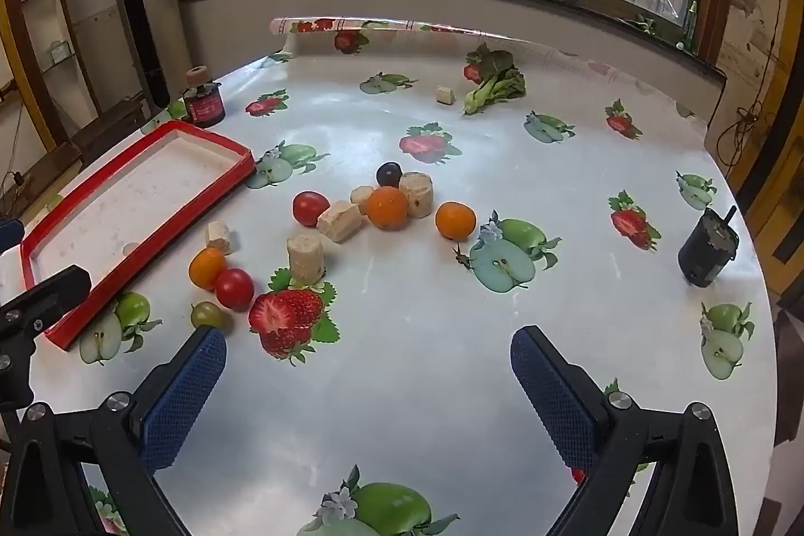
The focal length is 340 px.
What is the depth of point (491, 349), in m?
0.229
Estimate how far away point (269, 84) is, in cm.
56.2
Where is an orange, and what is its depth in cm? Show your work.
Pixel: (455, 220)
Endpoints: (436, 214), (474, 227)
Span in the image = sqrt((474 - 436)**2 + (227 - 214)**2) = 40 px
Physical span ~ 3.5 cm
Distance = focal length * physical span / span in the image = 340 * 3.5 / 40 = 29.8 cm
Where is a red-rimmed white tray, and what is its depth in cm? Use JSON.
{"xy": [117, 220], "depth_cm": 33.5}
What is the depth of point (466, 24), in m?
1.111
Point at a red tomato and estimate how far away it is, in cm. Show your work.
Pixel: (309, 205)
Endpoints: (298, 221), (318, 193)
Span in the image = sqrt((318 - 298)**2 + (221 - 193)**2) = 34 px
Physical span ~ 3.1 cm
Distance = focal length * physical span / span in the image = 340 * 3.1 / 34 = 31.0 cm
